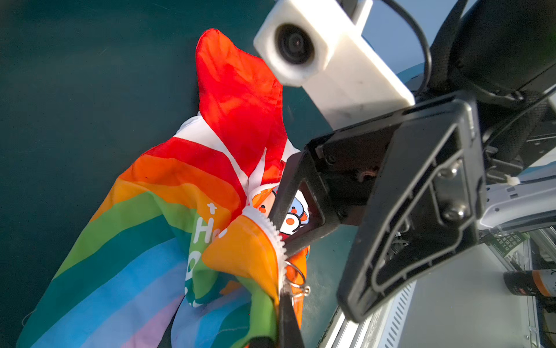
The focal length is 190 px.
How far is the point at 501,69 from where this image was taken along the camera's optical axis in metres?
0.111

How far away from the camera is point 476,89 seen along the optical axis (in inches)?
4.80

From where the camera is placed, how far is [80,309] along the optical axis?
0.671 ft

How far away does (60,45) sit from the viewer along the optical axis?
0.305 metres

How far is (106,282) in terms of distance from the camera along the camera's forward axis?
22.1 cm

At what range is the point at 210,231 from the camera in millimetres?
227

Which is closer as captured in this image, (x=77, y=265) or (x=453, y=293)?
(x=77, y=265)

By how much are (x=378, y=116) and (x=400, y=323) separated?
0.434 m

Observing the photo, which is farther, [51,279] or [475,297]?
[475,297]

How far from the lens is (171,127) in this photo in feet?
1.088

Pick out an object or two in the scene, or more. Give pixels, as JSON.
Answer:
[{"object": "white zipper", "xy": [269, 227]}]

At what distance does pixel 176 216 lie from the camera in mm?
248

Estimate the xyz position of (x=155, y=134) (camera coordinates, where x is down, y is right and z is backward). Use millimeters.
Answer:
(-82, -194, -316)

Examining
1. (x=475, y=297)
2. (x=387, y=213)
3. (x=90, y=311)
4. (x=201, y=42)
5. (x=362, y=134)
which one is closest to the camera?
(x=387, y=213)

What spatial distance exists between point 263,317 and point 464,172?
0.332 feet

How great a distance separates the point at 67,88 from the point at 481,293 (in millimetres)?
995

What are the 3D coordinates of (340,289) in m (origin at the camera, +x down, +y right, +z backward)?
(0.037, 0.026, -0.077)

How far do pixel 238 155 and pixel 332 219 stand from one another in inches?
8.11
